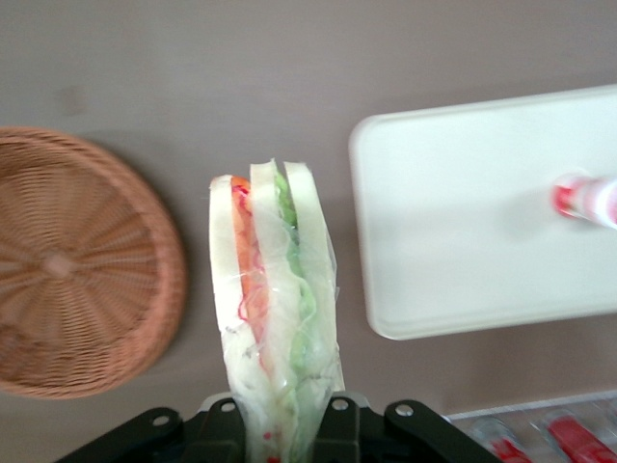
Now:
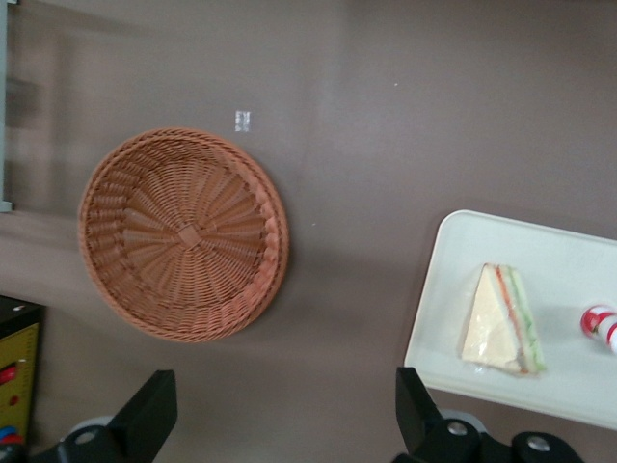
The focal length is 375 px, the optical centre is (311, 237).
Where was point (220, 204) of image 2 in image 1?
[80, 212]
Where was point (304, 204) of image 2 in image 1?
[183, 177]
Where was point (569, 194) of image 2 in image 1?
[491, 55]
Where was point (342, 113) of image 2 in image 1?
[185, 47]
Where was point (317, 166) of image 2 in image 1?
[181, 125]
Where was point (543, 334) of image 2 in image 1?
[515, 231]
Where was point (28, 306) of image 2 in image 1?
out of view
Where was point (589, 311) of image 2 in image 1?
[557, 186]
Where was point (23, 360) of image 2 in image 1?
out of view
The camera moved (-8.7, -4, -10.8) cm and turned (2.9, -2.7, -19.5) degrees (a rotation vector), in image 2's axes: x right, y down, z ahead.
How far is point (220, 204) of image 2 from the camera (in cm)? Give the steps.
In image 1: (80, 212)
Lens distortion: small
Corrected for the turn = (80, 212) rotated by (-2.9, 2.7, 19.5) degrees = (122, 161)
Parallax in x = 122 - 220 = -98 px
Pixels from centre = 122 - 311 = -189 px
Depth = (focal length × move right - pixels from centre × move ahead) / parallax = (375 × (-8.7) - (-189) × (-10.8)) / (-98) = (-3262.5 - 2041.2) / (-98) = -5303.7 / (-98) = 54.1 cm
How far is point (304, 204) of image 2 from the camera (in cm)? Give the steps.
In image 1: (183, 177)
Lens distortion: small
Corrected for the turn = (183, 177) rotated by (-2.9, 2.7, 19.5) degrees = (227, 161)
Parallax in x = 227 - 304 = -77 px
Pixels from centre = 227 - 311 = -84 px
Depth = (focal length × move right - pixels from centre × move ahead) / parallax = (375 × (-8.7) - (-84) × (-10.8)) / (-77) = (-3262.5 - 907.2) / (-77) = -4169.7 / (-77) = 54.2 cm
